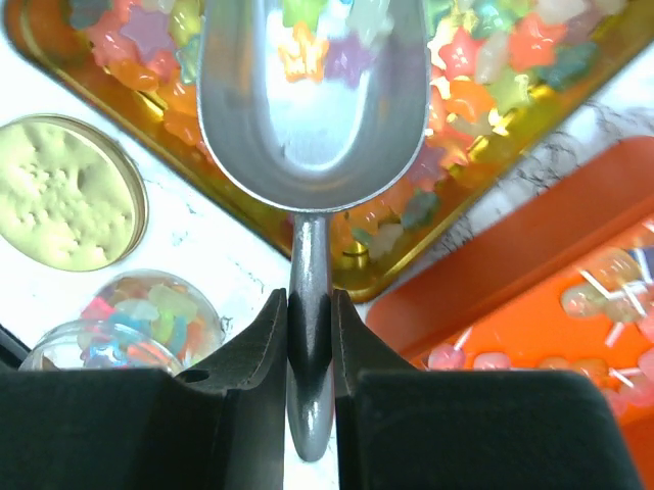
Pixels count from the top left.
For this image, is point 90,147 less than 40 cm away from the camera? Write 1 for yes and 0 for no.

1

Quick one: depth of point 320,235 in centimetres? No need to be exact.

14 cm or so.

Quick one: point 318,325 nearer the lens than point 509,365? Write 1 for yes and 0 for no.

1

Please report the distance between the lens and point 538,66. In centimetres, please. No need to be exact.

16 cm from the camera.

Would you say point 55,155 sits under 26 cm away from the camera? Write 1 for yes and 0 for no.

1

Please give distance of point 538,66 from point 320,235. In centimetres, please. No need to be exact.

I get 12 cm.

